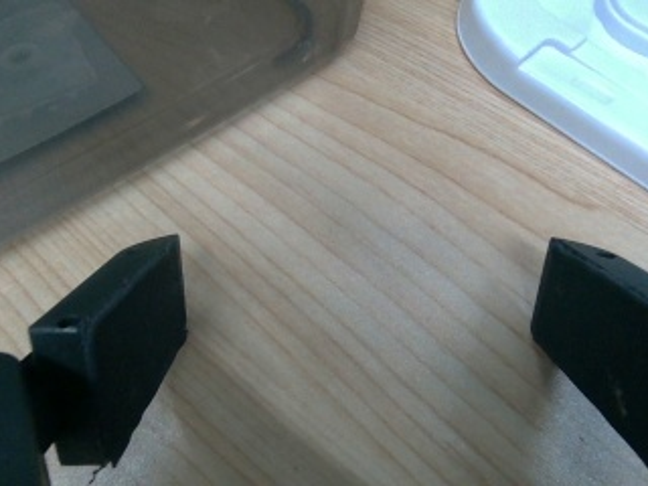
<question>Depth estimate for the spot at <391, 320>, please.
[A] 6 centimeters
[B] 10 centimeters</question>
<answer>B</answer>
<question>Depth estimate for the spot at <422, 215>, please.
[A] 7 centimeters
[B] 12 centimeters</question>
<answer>B</answer>
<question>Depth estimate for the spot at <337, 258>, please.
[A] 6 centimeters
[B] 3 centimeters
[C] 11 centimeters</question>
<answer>C</answer>
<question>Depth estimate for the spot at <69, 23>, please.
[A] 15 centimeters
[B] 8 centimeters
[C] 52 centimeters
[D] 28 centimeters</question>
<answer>A</answer>
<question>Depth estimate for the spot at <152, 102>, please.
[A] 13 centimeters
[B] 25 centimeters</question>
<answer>A</answer>
